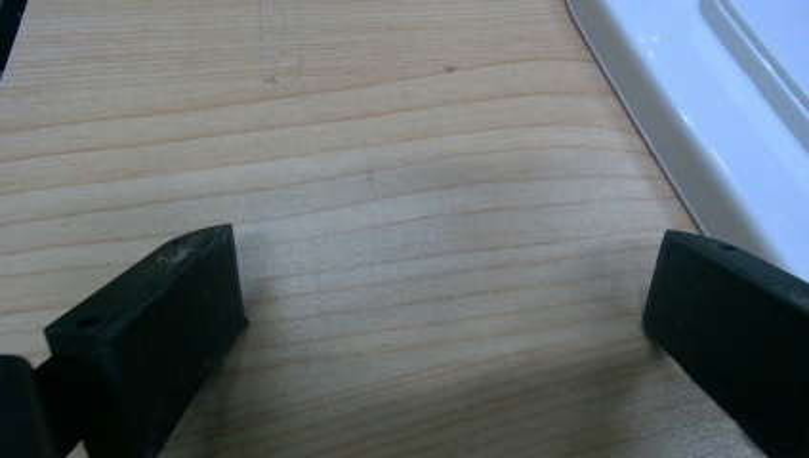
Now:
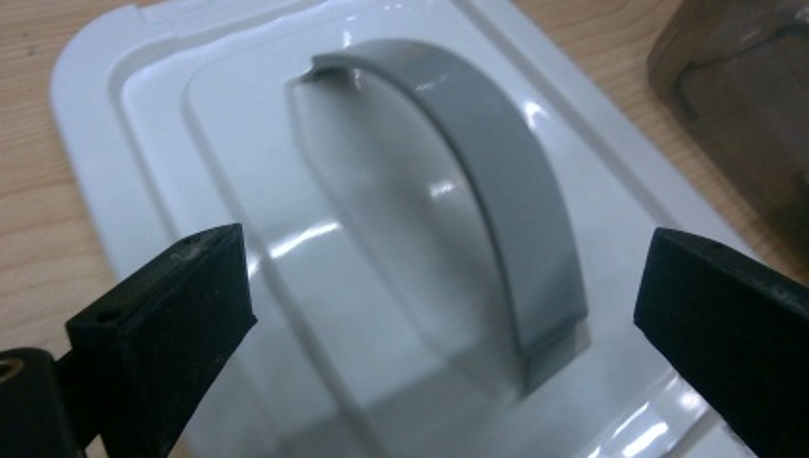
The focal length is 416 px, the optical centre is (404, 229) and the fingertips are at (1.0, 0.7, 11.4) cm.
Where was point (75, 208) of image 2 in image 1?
[593, 86]
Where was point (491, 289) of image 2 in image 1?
out of view
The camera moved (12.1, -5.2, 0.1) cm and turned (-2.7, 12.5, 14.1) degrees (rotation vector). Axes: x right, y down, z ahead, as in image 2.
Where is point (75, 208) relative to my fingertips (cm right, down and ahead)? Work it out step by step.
In image 1: (593, 86)
Lens distortion: small
With the camera's turn undone = (593, 86) rotated by (2.7, -12.5, -14.1) degrees = (455, 44)
Shift in x = 455 - 75 = 380 px
Pixels from centre = 455 - 404 = 51 px
Depth = (focal length * move right - pixels from centre * move ahead) / shift = (416 * 12.1 - 51 * 0.1) / 380 = (5033.6 - 5.1) / 380 = 5028.5 / 380 = 13.2 cm
Right of the camera ≈ -10.6 cm
Down from the camera ≈ -0.7 cm
Offset = (right, down, depth) - fingertips = (-10.6, -0.7, 13.2) - (1.0, 0.7, 11.4) = (-11.6, -1.4, 1.8) cm
Between the fingers? no
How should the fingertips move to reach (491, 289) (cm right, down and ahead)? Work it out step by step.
In image 1: out of view, so can't triangulate
Depth by eye ≈ 13.5 cm
Right of the camera = (x - centre x) * depth / focal length = (491 - 404) * 13.5 / 416 = 2.8 cm
Down from the camera = (y - centre y) * depth / focal length = (289 - 229) * 13.5 / 416 = 1.9 cm
Offset = (right, down, depth) - fingertips = (2.8, 1.9, 13.5) - (1.0, 0.7, 11.4) = (1.8, 1.2, 2.1) cm
Between the fingers? no
